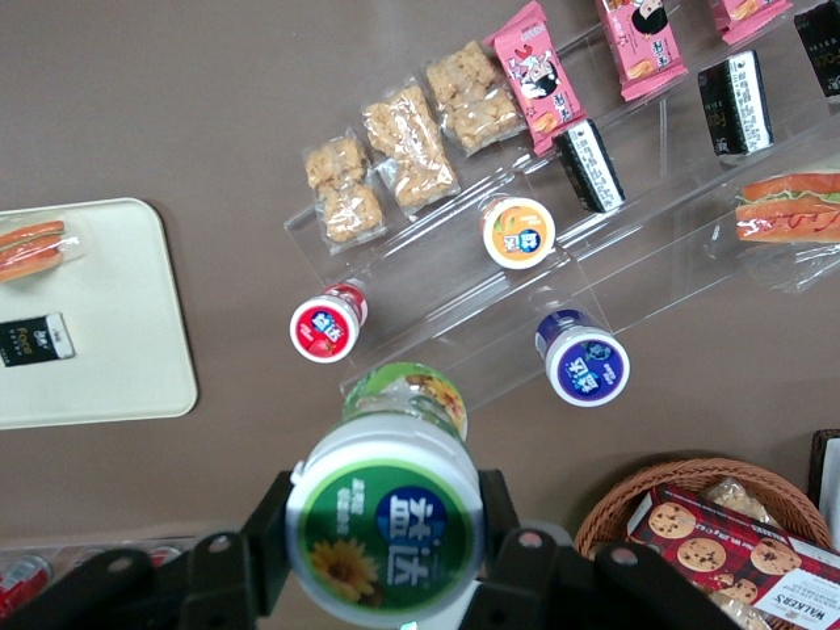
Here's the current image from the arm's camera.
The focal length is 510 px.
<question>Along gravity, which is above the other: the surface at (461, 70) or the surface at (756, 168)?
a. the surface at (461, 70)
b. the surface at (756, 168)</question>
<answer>b</answer>
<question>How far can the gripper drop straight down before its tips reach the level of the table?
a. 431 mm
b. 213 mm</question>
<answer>a</answer>
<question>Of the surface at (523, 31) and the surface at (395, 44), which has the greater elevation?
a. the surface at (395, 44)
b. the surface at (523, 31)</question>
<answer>b</answer>
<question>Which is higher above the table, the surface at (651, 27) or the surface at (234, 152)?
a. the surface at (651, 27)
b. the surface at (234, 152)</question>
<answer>a</answer>
